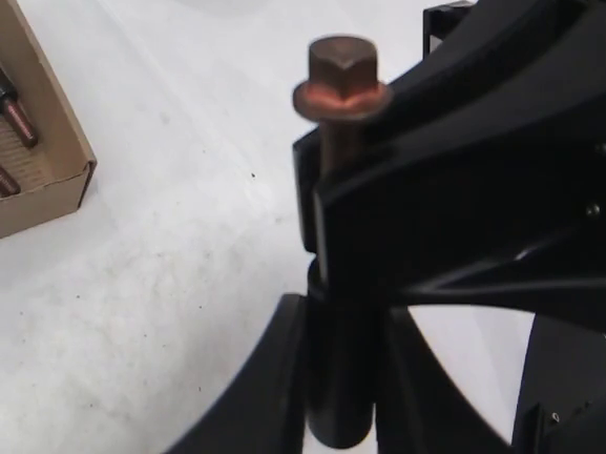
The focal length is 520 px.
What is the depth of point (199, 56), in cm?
46.3
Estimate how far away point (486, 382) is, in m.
0.425
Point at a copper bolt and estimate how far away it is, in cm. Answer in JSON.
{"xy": [342, 77], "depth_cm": 8.6}
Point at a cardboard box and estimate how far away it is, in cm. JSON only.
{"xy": [33, 160], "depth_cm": 31.2}
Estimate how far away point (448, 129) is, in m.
0.090
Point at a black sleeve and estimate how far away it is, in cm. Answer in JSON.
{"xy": [338, 400], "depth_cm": 10.7}
